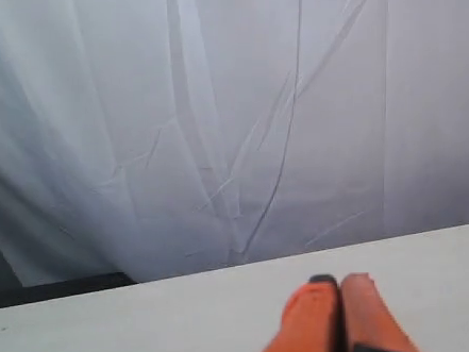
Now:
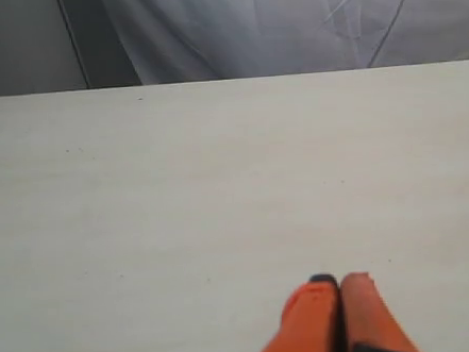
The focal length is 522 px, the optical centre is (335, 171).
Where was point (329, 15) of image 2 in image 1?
[207, 200]
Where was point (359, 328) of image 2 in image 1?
on the gripper
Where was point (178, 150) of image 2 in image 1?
out of view
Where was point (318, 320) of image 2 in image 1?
on the gripper
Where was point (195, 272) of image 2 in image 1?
out of view
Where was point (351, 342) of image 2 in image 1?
on the gripper
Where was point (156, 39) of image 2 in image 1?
[24, 224]
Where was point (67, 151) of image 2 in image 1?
out of view
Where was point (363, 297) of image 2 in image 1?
on the gripper
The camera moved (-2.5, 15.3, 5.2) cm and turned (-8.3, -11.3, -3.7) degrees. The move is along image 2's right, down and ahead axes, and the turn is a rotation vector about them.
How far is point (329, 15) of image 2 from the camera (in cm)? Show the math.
Same point in image 1: (207, 200)
Lens distortion: small
With the camera's turn undone = (207, 200) rotated by (8.3, 11.3, 3.7) degrees = (313, 119)
Parallax in y = 119 - 15 = 104 px
Pixels from centre = 119 - 171 = -52 px
Depth = (focal length * move down - pixels from centre * move ahead) / parallax = (522 * 15.3 - (-52) * 5.2) / 104 = (7986.6 - (-270.4)) / 104 = 8257 / 104 = 79.4 cm
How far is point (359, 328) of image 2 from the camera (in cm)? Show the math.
Same point in image 1: it moves with the camera, so can't triangulate
Estimated depth ~ 9.0 cm
